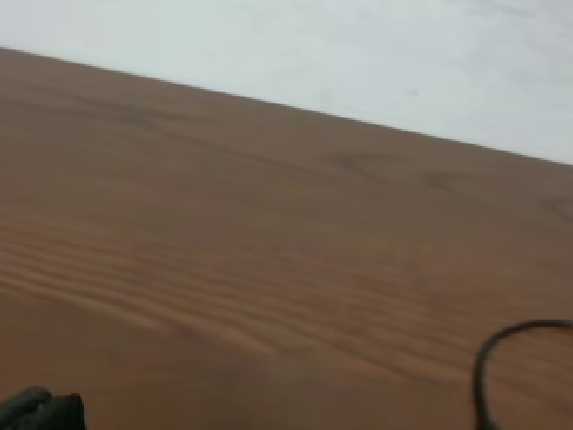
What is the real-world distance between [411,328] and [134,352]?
0.535ft

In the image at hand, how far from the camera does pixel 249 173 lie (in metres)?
0.48

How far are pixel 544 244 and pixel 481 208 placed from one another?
0.06 meters

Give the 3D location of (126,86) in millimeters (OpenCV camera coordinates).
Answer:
(-163, -133, 601)

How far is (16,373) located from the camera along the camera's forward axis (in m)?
0.29

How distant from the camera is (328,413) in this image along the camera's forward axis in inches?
11.35

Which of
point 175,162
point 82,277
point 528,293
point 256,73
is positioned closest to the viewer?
point 82,277

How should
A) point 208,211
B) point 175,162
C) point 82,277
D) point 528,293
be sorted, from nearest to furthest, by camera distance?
point 82,277 → point 528,293 → point 208,211 → point 175,162

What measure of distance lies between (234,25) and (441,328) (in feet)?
1.24

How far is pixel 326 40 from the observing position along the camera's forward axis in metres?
0.57

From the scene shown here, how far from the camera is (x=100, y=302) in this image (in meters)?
0.34

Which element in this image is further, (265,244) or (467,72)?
(467,72)

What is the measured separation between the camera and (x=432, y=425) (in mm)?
288

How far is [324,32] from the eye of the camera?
562mm

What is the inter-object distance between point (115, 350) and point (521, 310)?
0.26m

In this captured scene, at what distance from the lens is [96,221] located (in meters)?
0.40

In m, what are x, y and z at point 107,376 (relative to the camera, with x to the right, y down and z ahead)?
(-0.090, 0.082, 0.294)

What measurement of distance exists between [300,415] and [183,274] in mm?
126

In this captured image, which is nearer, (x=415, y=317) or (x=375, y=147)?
(x=415, y=317)

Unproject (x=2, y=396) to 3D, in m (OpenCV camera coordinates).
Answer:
(-0.134, 0.086, 0.279)

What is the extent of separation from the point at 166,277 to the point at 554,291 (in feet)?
0.89

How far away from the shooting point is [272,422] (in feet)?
0.92

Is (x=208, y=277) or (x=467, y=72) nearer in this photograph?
(x=208, y=277)
